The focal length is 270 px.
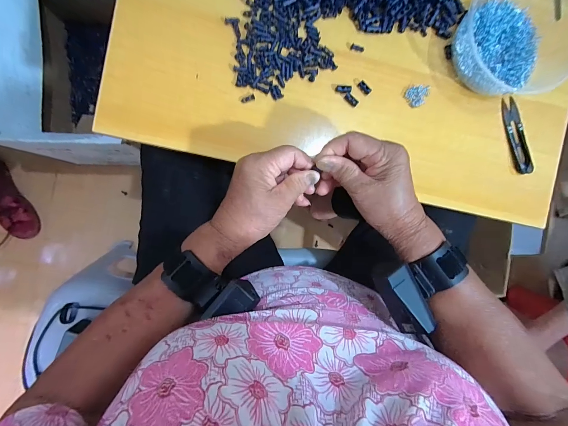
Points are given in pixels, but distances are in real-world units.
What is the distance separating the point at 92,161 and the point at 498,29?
0.81 metres

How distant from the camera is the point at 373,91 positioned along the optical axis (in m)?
0.34

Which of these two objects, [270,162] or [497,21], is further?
[497,21]

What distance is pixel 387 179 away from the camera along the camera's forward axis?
25.6 cm

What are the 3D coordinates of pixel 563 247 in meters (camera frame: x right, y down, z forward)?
(0.943, 0.116, 0.921)

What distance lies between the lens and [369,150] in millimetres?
260

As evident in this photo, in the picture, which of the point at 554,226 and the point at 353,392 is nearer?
the point at 353,392

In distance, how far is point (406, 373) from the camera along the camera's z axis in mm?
194

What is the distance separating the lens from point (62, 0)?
0.69m

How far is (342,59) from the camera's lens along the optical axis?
0.34 m

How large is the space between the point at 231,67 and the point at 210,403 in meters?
0.33

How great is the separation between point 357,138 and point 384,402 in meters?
0.21

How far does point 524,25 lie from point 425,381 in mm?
431

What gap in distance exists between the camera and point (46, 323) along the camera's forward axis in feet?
1.64

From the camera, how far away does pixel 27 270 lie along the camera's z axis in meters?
0.79

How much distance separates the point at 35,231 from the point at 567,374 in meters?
1.51

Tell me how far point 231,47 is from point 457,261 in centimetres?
34.0

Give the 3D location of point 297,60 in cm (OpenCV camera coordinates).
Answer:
(1.6, -18.6, 33.2)

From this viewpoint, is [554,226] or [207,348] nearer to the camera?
[207,348]

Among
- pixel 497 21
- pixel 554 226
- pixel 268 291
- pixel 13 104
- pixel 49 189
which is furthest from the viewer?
pixel 554 226

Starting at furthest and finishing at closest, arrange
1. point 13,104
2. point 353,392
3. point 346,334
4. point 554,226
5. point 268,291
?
point 554,226
point 13,104
point 268,291
point 346,334
point 353,392

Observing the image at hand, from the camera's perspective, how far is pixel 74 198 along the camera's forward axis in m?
0.80

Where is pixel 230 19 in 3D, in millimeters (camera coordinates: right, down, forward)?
(-63, -229, 324)
